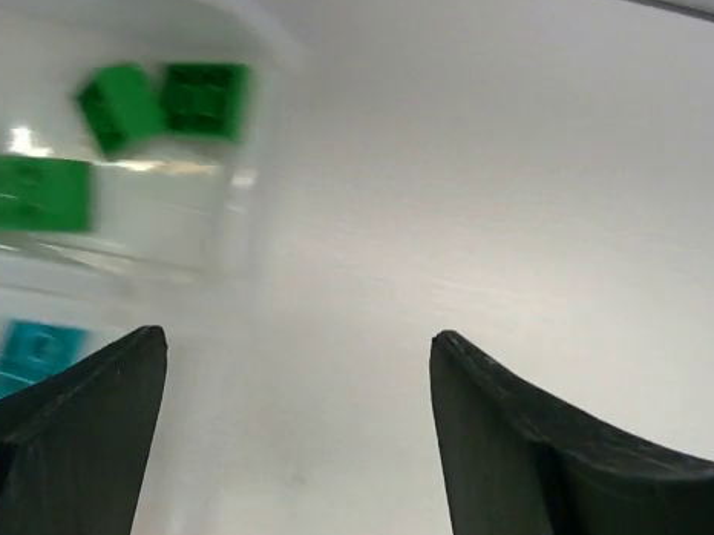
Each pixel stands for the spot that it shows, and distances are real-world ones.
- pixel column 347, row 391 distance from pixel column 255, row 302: 6.9 cm.
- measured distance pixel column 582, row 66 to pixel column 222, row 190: 21.1 cm.
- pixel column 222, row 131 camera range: 25.0 cm.
